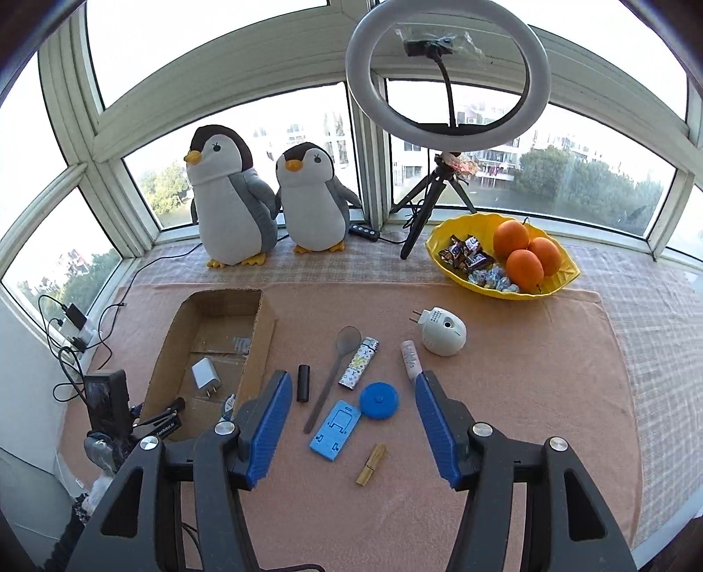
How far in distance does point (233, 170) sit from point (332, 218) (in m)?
0.209

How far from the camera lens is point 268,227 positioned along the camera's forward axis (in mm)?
515

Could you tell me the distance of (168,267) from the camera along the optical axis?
1.939ft

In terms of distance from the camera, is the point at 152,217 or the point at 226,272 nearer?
the point at 226,272

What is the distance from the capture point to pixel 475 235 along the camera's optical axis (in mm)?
491

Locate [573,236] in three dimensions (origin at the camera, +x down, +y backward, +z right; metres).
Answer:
(-0.172, -0.491, 0.546)

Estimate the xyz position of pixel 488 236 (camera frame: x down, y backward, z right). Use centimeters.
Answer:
(-13.8, -48.4, 27.3)

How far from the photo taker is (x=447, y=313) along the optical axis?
355 mm

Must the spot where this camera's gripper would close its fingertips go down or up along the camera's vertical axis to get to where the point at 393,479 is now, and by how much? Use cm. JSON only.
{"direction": "down", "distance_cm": 17.1}

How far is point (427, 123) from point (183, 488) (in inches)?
25.08

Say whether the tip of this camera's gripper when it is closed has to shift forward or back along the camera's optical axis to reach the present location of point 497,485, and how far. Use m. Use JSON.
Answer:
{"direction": "back", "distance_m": 0.076}

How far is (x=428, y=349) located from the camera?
0.374 metres

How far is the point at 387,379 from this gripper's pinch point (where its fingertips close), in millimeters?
243

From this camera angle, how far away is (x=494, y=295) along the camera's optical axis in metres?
0.381

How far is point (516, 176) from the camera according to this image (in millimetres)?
457

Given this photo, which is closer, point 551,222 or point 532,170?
point 532,170

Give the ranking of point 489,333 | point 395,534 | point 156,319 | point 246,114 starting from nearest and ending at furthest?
1. point 395,534
2. point 489,333
3. point 246,114
4. point 156,319

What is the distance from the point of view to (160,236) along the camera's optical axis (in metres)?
0.670

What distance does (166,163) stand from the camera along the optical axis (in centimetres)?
49.9

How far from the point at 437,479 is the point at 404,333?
8.47 inches

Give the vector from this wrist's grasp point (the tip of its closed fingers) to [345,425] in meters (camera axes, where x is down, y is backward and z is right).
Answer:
(0.115, -0.191, -0.010)

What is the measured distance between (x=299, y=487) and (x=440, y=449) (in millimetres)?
282

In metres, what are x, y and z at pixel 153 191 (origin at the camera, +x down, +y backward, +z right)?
(-0.325, -0.567, -0.568)

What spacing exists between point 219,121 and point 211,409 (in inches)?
21.52

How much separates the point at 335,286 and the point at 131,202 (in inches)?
26.16

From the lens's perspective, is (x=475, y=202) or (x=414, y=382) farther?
(x=475, y=202)

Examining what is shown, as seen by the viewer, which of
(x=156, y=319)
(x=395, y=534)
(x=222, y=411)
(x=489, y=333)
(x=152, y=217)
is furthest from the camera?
(x=152, y=217)
